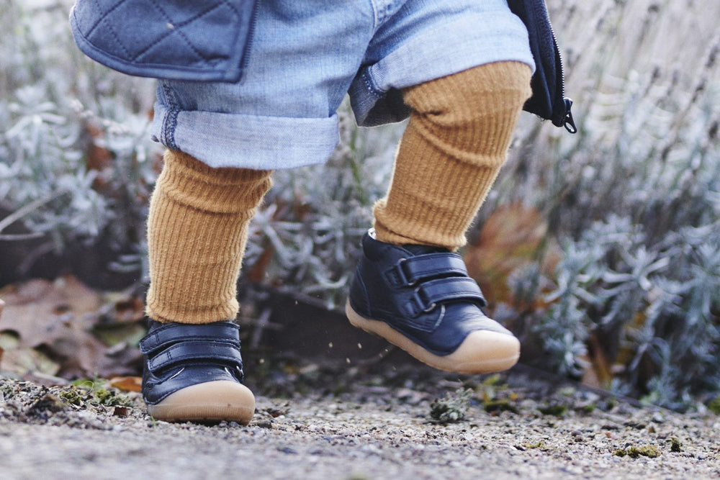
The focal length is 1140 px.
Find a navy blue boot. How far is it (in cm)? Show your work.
Position in the image: (428, 308)
Endpoints: (360, 262), (514, 364)
Size in pixels = √((514 - 360)² + (364 - 262)²) = 185 px
True size ≈ 13.2 cm
Distance from the camera = focal length · true size / size in pixels = 1140 · 13.2 / 185 = 81.3 cm
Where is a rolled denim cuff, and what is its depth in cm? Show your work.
Position in the image: (246, 138)
Endpoints: (151, 131), (337, 144)
Size in pixels = √((337 - 151)² + (144 - 131)²) = 186 px
True size ≈ 12.7 cm
Distance from the camera = focal length · true size / size in pixels = 1140 · 12.7 / 186 = 77.8 cm
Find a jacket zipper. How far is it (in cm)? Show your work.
Position in the image: (566, 101)
Endpoints: (549, 14), (572, 132)
Size in pixels = √((572 - 549)² + (132 - 14)²) = 120 px
True size ≈ 9.1 cm
Distance from the camera = focal length · true size / size in pixels = 1140 · 9.1 / 120 = 86.5 cm
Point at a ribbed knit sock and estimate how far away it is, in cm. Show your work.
Position in the image: (451, 154)
Endpoints: (401, 243), (500, 62)
Size in pixels = √((500 - 401)² + (243 - 62)²) = 206 px
True size ≈ 14.8 cm
Distance from the camera = focal length · true size / size in pixels = 1140 · 14.8 / 206 = 81.9 cm
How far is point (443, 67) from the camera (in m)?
0.78
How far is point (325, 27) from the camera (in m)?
0.77
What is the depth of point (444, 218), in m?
0.83
